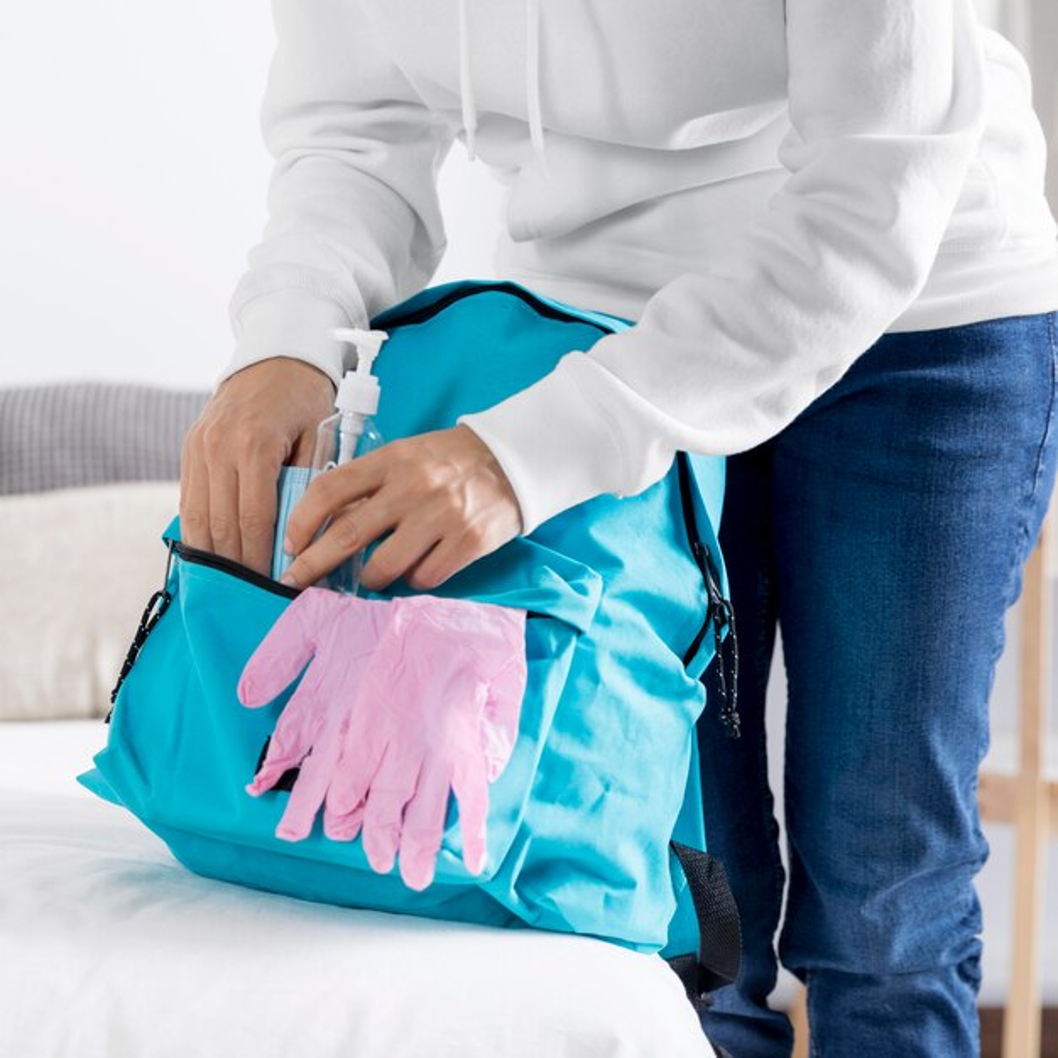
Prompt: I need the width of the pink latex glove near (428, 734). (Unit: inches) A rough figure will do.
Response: 3 in

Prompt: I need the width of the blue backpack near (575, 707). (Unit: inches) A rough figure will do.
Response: 14 in

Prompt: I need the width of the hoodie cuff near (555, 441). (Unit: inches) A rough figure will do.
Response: 4 in

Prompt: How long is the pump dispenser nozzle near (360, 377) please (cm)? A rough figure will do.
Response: 5 cm

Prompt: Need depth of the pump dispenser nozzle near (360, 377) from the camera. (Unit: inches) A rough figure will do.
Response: 46 in

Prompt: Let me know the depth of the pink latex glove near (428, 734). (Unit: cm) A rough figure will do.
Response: 105 cm

